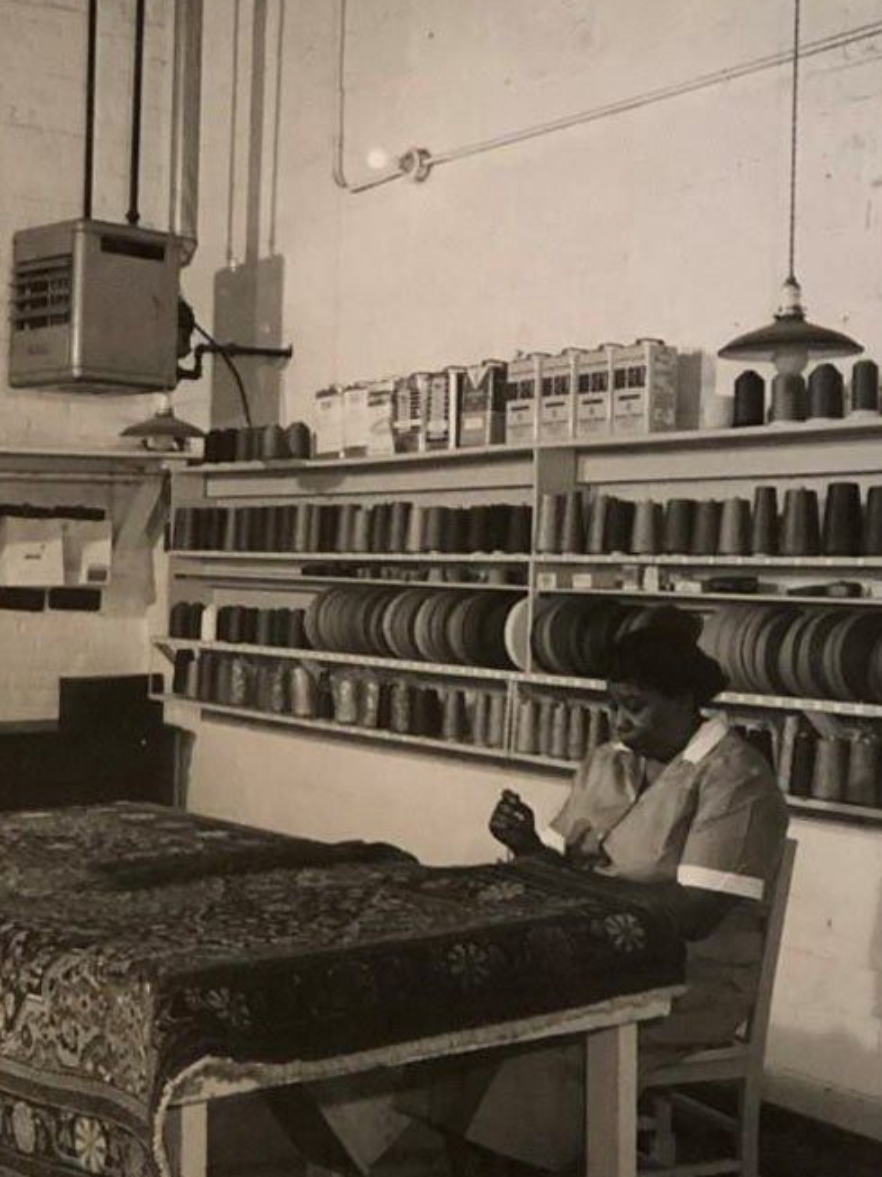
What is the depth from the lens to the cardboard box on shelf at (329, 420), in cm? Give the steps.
Opposite edges: (328, 386), (327, 456)
Actual size across the line of sight: about 26.2 cm
Size in pixels = sqrt((328 - 327)^2 + (456 - 386)^2) = 70 px
Focal length: about 1780 px
Depth = focal length * actual size / size in pixels = 1780 * 26.2 / 70 = 666.2 cm
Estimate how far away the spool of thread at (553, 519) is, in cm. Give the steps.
Opposite edges: (555, 492), (551, 554)
Actual size across the line of sight: about 19.2 cm
Size in pixels = sqrt((555 - 551)^2 + (554 - 492)^2) = 62 px
Depth = focal length * actual size / size in pixels = 1780 * 19.2 / 62 = 551.2 cm
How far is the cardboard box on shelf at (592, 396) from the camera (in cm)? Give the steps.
Opposite edges: (592, 350), (592, 435)
Actual size across the line of sight: about 25.8 cm
Size in pixels = 435 - 350 = 85 px
Depth = focal length * actual size / size in pixels = 1780 * 25.8 / 85 = 540.3 cm
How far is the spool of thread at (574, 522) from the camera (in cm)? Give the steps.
Opposite edges: (571, 491), (578, 554)
Actual size across the line of sight: about 19.2 cm
Size in pixels = sqrt((578 - 571)^2 + (554 - 491)^2) = 63 px
Depth = focal length * actual size / size in pixels = 1780 * 19.2 / 63 = 542.5 cm
